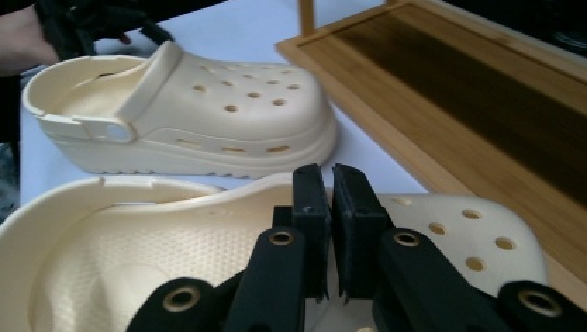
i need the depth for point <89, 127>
About 23.2cm.

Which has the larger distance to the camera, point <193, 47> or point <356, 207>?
That's point <193, 47>.

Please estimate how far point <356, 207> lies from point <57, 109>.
Straight line: 29.4cm.

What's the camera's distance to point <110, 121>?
That's 22.7cm.

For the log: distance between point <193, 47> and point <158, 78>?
Roughly 24.2cm.

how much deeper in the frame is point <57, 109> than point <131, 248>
Approximately 9.0cm.

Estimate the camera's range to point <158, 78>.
It's 21.5cm away.

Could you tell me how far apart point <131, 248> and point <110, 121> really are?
Approximately 10.6cm.

